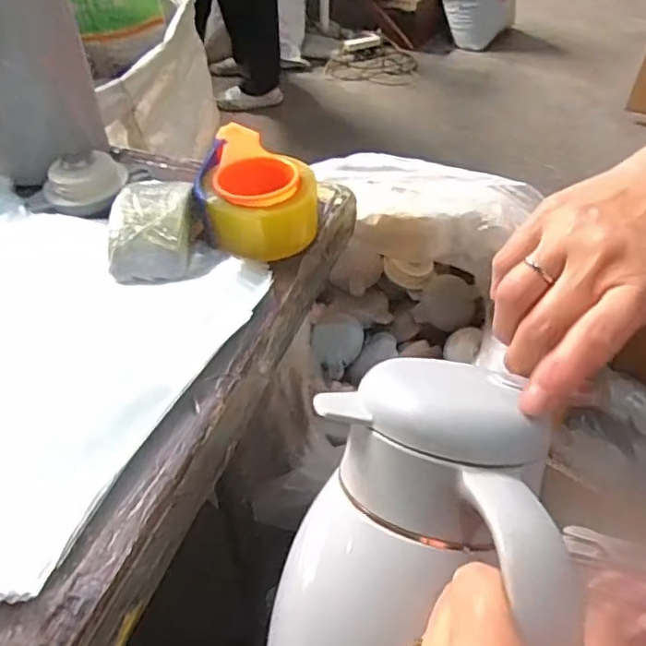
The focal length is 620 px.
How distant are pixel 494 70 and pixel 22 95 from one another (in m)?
2.45

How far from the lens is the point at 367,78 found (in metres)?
2.73

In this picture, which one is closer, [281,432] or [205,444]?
[205,444]

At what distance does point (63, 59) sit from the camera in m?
0.66

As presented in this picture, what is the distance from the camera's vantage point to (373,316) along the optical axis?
926mm

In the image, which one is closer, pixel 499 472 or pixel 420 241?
pixel 499 472

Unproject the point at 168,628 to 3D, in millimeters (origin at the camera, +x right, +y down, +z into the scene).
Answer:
(-235, 464, 937)

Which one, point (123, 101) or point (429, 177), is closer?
point (429, 177)

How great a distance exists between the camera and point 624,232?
271 millimetres

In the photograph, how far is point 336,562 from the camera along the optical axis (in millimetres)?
344

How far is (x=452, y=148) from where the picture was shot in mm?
2254

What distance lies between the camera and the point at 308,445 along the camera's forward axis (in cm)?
70.8

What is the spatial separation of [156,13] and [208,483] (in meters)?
1.13

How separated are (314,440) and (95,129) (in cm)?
43.8

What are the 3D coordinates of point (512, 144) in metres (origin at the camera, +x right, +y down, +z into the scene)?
(0.666, -0.627, 2.164)

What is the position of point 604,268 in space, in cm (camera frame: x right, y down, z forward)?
(12.2, -2.4, 26.8)

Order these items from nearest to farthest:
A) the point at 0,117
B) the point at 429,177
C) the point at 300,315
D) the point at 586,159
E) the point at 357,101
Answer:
the point at 300,315
the point at 0,117
the point at 429,177
the point at 586,159
the point at 357,101

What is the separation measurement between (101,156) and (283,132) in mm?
2022

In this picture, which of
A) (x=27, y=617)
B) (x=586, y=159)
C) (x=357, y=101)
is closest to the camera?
(x=27, y=617)

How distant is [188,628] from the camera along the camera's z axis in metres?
0.95

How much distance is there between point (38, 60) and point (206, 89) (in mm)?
484

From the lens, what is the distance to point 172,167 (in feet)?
2.33

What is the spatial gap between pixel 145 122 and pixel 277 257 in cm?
45.8
